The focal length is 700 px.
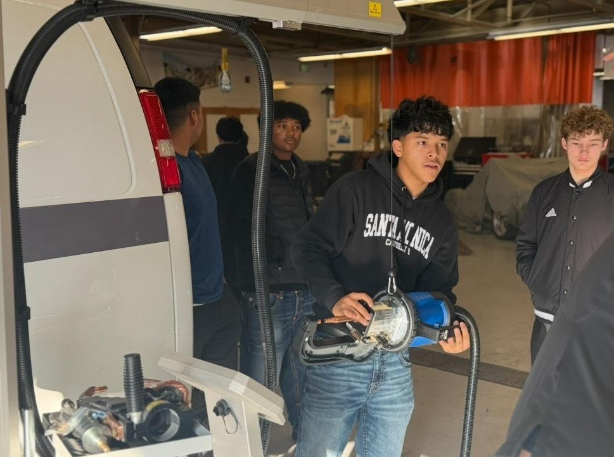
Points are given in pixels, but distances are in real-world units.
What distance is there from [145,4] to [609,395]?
1.19 meters

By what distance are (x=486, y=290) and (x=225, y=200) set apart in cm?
464

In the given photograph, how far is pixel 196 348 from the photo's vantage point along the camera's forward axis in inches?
124

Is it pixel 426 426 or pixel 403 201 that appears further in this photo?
pixel 426 426

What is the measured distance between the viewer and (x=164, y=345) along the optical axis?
101 inches

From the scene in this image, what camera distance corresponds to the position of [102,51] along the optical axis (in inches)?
95.9

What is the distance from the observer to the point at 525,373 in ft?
16.9

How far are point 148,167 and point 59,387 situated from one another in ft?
2.63

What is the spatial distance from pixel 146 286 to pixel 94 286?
204mm

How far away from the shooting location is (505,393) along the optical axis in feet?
15.6

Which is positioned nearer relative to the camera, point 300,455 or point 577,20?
point 300,455

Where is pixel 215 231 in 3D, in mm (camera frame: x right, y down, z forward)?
(-416, 14, 3233)

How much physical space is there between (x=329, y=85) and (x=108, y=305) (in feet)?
65.2

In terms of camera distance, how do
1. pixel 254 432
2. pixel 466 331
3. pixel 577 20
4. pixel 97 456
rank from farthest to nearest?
pixel 577 20 → pixel 466 331 → pixel 254 432 → pixel 97 456

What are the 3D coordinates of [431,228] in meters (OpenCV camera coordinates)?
(0.48, 0.00, 2.68)

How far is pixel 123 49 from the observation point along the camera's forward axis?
252cm

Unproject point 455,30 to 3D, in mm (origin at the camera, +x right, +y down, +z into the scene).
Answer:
(3225, -4296, 15078)

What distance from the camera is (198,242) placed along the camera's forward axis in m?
3.13

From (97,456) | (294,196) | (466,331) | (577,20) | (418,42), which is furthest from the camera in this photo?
(418,42)

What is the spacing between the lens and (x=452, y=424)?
4.28 metres

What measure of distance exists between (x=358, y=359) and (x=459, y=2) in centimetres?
1237

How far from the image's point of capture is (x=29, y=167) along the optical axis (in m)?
2.20

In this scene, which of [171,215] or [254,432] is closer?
[254,432]
